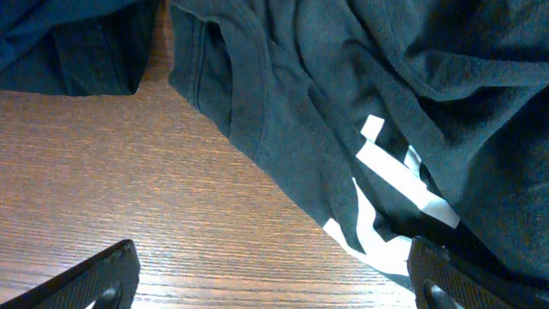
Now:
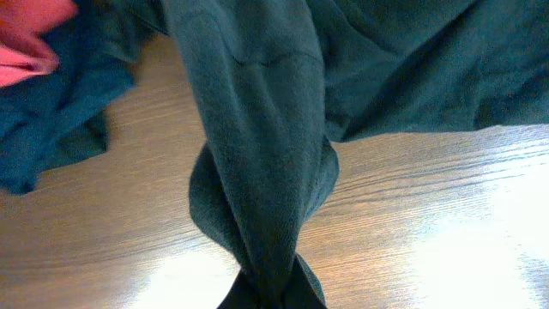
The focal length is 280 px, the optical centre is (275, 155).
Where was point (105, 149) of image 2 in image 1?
[131, 91]
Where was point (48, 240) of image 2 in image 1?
out of view
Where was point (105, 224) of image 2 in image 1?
[64, 224]
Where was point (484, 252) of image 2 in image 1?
out of view
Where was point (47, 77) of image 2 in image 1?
out of view
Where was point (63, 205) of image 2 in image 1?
out of view
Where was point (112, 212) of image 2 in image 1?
[88, 207]
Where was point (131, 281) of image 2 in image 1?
out of view
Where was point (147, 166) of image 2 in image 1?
[190, 149]
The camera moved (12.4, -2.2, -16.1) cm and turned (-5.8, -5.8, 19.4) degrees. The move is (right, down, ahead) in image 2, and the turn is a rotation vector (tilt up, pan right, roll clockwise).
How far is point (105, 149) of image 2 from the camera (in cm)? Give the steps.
In image 1: (131, 91)
Lens distortion: small
Without the rotation = (131, 91) rotated by (5.8, 5.8, -19.4) degrees = (145, 111)
Shift in x = 145 - 105 = 40 px
Pixels from centre = 145 - 275 = -130 px
Depth = (focal length * move right - pixels from centre * move ahead) / shift = (280 * 12.4 - (-130) * (-16.1)) / 40 = (3472 - 2093) / 40 = 1379 / 40 = 34.5 cm
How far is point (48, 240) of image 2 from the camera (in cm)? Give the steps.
In image 1: out of view, so can't triangulate
Depth ≈ 39.1 cm
